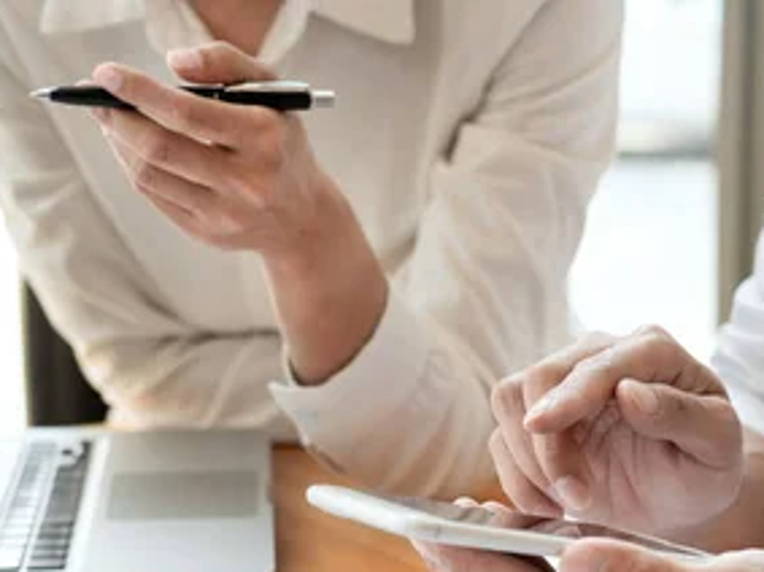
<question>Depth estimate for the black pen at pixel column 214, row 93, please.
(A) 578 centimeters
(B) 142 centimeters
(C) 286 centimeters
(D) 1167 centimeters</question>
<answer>B</answer>
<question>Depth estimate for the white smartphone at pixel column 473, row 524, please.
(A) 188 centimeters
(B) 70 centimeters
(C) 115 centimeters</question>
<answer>C</answer>
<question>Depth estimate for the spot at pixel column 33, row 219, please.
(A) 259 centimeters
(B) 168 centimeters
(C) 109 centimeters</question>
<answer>B</answer>
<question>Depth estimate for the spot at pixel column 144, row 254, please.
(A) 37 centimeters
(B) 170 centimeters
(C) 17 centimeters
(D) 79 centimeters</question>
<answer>B</answer>
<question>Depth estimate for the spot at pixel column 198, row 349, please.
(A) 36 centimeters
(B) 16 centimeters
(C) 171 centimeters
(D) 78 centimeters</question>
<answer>C</answer>
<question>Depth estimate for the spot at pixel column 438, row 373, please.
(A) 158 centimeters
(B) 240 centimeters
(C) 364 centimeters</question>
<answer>A</answer>
